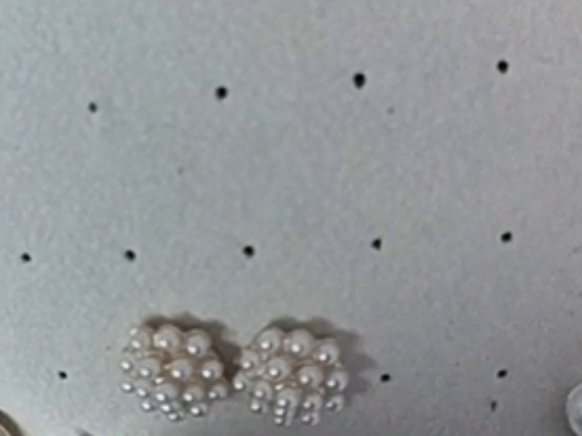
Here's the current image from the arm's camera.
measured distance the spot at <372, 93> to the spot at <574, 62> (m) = 0.021
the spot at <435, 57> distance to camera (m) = 0.069
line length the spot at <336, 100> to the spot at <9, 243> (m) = 0.045
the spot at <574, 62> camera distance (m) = 0.067
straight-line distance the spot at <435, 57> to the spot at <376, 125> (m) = 0.009
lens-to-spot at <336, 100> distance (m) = 0.072
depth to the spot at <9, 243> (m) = 0.086
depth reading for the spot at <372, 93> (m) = 0.071
